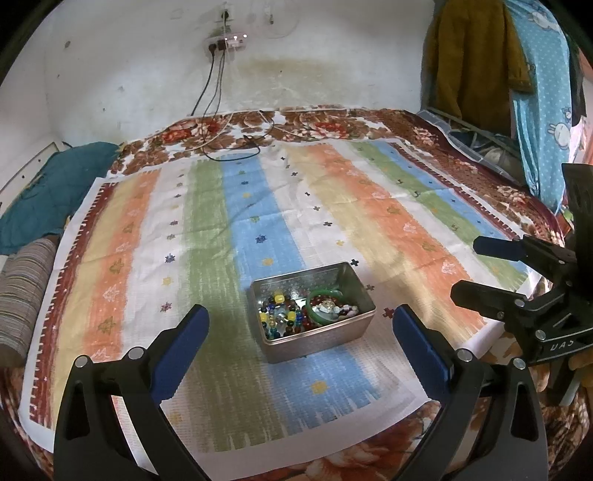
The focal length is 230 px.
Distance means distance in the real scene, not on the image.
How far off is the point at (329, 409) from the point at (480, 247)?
24 centimeters.
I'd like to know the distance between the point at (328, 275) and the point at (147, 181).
64 centimeters.
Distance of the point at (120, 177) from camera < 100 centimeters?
Yep.
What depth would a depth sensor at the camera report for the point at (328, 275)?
32 centimeters.
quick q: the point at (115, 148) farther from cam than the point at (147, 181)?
Yep.
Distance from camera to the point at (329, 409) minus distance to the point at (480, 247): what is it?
4 centimeters.
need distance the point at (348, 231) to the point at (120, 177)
81 centimeters.
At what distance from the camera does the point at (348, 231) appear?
46 centimeters.
